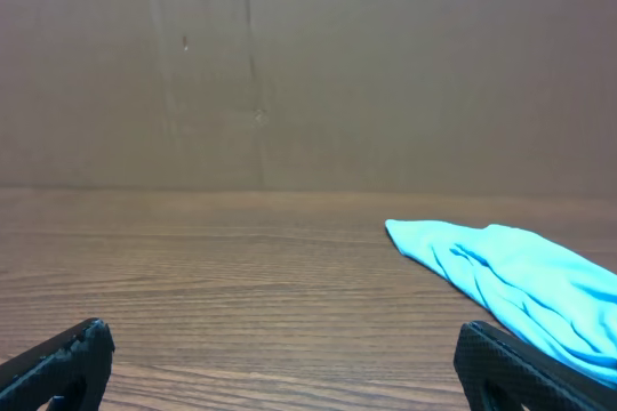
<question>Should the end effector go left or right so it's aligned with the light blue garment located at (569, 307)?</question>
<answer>right</answer>
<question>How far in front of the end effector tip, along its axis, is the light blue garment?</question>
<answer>~19.4 centimetres</answer>
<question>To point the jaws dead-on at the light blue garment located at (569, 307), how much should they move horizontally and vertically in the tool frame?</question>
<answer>25.8 centimetres right and 15.2 centimetres down</answer>
